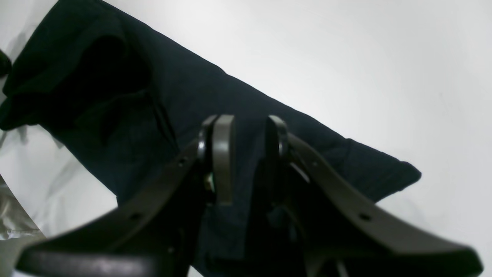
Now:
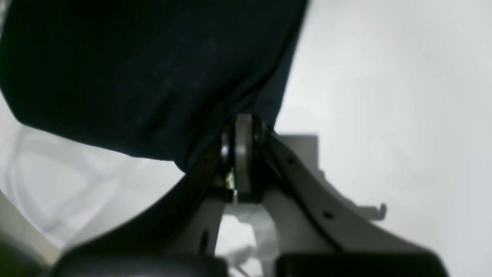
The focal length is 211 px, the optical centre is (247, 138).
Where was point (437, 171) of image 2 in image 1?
[405, 158]
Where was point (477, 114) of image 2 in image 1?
[421, 112]
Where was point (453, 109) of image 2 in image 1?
[402, 111]
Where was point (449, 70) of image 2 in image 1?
[390, 86]
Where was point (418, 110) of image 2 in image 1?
[375, 115]
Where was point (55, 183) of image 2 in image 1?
[97, 205]
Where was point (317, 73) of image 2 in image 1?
[297, 98]
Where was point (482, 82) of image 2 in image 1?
[416, 90]
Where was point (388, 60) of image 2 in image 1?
[344, 84]
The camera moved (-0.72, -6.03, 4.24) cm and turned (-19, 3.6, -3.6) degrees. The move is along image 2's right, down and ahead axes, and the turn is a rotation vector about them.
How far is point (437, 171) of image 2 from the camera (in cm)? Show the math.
Match in image 1: (405, 158)
Lens distortion: small
Without the rotation = (405, 158) rotated by (19, -3.6, 3.6) degrees = (388, 97)
Disparity in y = 97 − 171 = -74 px
Pixels from centre = 97 − 138 = -41 px
Depth = (focal length × move down − pixels from centre × move ahead) ÷ disparity = (211 × (-6.03) − (-41) × 4.24) ÷ (-74) = (-1272.33 − (-173.84)) ÷ (-74) = -1098.49 ÷ (-74) = 14.8 cm
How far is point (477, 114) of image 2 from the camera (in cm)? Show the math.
Match in image 1: (421, 112)
Lens distortion: too large to triangulate
Depth ≈ 14.2 cm
